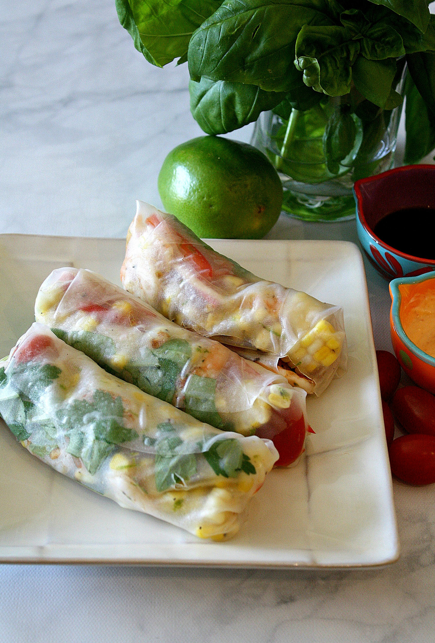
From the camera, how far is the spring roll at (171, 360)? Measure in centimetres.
38.8 cm

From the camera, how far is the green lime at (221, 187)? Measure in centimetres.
45.1 cm

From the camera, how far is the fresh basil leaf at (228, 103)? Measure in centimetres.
44.7 cm

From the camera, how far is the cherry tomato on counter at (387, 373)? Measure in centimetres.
41.2 cm

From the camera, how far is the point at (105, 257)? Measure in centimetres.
45.1 cm

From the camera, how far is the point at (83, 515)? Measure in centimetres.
36.1 cm

